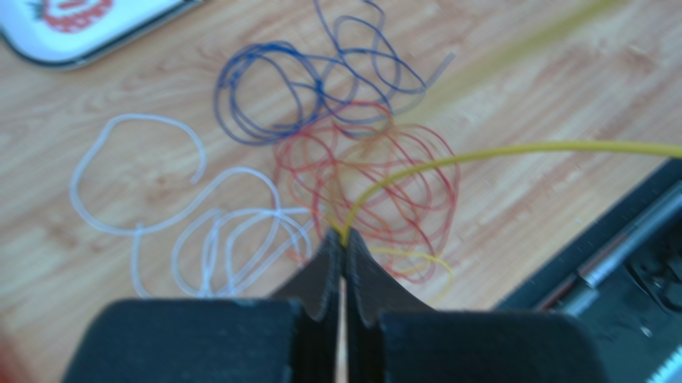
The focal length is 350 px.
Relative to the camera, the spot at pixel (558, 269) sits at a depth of 36.2 cm.
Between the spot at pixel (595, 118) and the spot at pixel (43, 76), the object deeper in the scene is the spot at pixel (595, 118).
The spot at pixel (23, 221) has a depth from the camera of 29.2 cm.
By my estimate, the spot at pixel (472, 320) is 3.2 cm from the camera.
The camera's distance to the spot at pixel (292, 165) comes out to 33.3 cm.
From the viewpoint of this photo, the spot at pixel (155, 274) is 30.2 cm away.
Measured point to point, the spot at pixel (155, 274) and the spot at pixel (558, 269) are 39.6 cm apart.
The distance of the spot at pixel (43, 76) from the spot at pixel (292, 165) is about 23.8 cm.
